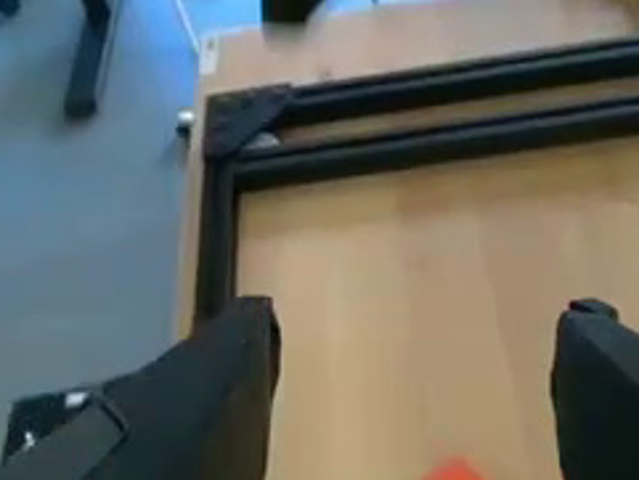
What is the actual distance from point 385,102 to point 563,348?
19.30 inches

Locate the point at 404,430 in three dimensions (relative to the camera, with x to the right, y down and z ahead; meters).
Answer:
(0.043, 0.096, 0.442)

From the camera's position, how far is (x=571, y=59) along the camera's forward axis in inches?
22.30

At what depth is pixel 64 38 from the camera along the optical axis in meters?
2.131

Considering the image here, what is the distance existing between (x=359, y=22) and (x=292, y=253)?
0.222 metres

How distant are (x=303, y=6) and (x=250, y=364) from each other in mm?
147

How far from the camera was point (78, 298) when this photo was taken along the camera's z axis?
1.579 m

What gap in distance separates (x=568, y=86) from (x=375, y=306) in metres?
0.209

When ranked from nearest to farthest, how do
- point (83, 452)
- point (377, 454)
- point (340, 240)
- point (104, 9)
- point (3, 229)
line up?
1. point (83, 452)
2. point (377, 454)
3. point (340, 240)
4. point (3, 229)
5. point (104, 9)

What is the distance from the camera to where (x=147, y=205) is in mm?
1699

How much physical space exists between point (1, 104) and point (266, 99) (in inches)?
62.73

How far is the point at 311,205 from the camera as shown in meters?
0.549

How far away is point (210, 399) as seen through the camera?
0.076 metres

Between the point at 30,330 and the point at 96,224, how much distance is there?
0.250m

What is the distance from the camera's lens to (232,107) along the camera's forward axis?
1.917 ft

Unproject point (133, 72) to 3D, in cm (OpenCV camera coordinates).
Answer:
(-43.1, -39.0, 198.6)

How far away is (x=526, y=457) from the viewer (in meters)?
0.422

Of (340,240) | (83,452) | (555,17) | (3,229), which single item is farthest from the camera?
(3,229)

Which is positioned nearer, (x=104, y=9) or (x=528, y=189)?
(x=528, y=189)

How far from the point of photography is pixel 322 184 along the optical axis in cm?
55.9

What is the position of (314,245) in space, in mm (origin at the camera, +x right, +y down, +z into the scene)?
(-3, 2, 528)

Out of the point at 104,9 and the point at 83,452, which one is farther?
the point at 104,9

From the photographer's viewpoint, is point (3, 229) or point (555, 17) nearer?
point (555, 17)
